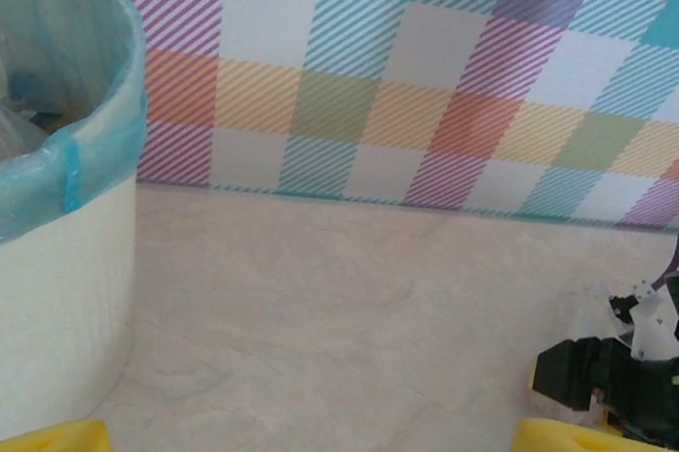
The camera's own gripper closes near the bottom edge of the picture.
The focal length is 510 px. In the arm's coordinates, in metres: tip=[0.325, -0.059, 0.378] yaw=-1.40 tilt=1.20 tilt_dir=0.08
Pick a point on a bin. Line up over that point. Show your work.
Bin: at (17, 246)
Spot straight below the gripper: below the image
Gap right in the image ≈ -0.111 m
Gap up in the image ≈ 0.118 m
Image right, in the arm's axes = (cos(yaw), sin(yaw)) = (cos(-1.40), sin(-1.40)) = (0.170, -0.985)
Image up, in the arm's axes = (-sin(yaw), cos(yaw)) = (0.985, 0.170)
Move = gap right × image right + gap up × image up = -0.111 × (0.170, -0.985) + 0.118 × (0.985, 0.170) = (0.097, 0.129) m
Goal = tip + move = (0.325, -0.059) + (0.097, 0.129) = (0.422, 0.070) m
Distance to move = √(0.097² + 0.129²) = 0.161 m
Lined up to begin with (within 0.02 m)? 0.161 ≥ 0.02, so no
